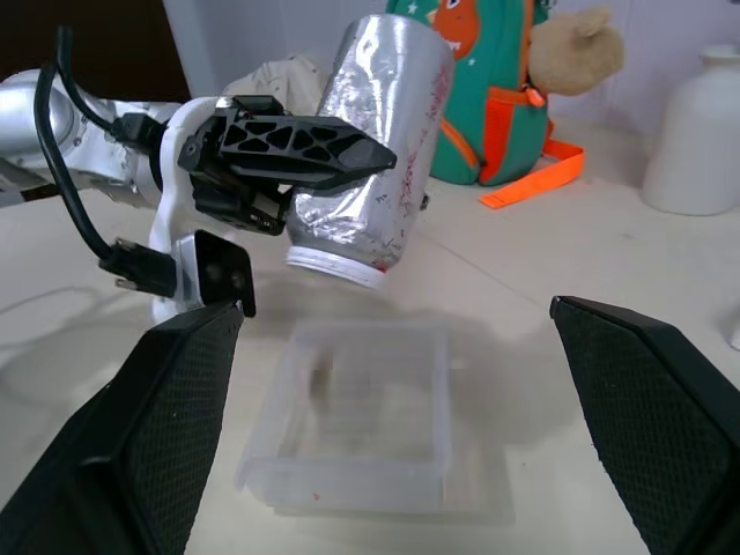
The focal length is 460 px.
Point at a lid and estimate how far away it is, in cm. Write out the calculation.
Position in the image: (302, 257)
Edge pixels: (288, 252), (384, 280)
Size in pixels = √((384 − 288)² + (280 − 252)²) = 100 px
Physical size ≈ 4.3 cm
Distance from the camera = focal length × physical size / size in pixels = 460 × 4.3 / 100 = 19.8 cm
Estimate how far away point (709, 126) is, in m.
0.428
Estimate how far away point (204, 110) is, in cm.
22.6
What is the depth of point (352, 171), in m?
0.187
